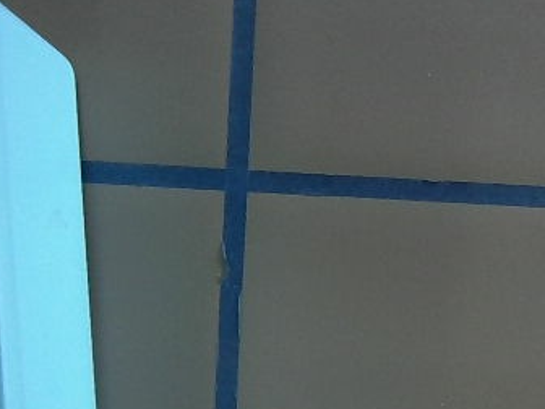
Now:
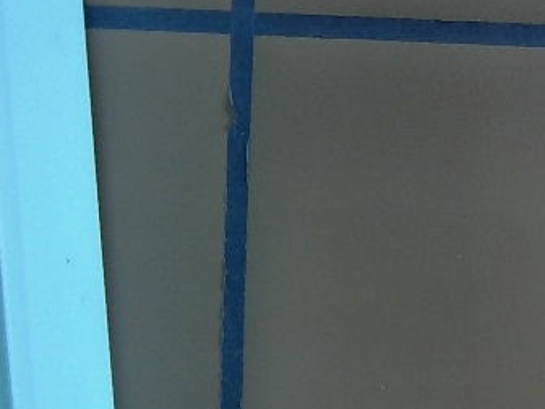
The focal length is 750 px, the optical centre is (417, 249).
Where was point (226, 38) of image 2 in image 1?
[220, 194]
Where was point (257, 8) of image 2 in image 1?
[251, 167]
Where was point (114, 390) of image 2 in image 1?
out of view
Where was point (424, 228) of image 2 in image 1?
[408, 376]
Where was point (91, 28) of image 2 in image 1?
[88, 182]
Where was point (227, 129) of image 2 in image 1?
[220, 281]
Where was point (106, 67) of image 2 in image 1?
[101, 221]
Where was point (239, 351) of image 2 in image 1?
out of view
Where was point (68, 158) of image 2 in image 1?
[67, 327]
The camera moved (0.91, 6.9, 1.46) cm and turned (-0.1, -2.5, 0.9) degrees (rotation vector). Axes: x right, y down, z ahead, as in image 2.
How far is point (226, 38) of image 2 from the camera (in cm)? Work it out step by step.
Same point in image 1: (220, 194)
Lens distortion: small
Corrected for the turn = (220, 194) rotated by (0.1, 2.5, -0.9) degrees = (254, 196)
Shift in y = 196 - 38 = 158 px
Pixels from centre = 196 - 249 = -53 px
Depth = (focal length × move down - pixels from centre × move ahead) / shift = (750 × 6.9 - (-53) × 1.46) / 158 = (5175 - (-77.38)) / 158 = 5252.38 / 158 = 33.2 cm
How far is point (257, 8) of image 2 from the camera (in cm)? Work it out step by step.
Same point in image 1: (251, 167)
Lens distortion: small
Corrected for the turn = (251, 167) rotated by (0.1, 2.5, -0.9) degrees = (284, 169)
Shift in y = 169 - 8 = 161 px
Pixels from centre = 169 - 249 = -80 px
Depth = (focal length × move down - pixels from centre × move ahead) / shift = (750 × 6.9 - (-80) × 1.46) / 161 = (5175 - (-116.8)) / 161 = 5291.8 / 161 = 32.9 cm
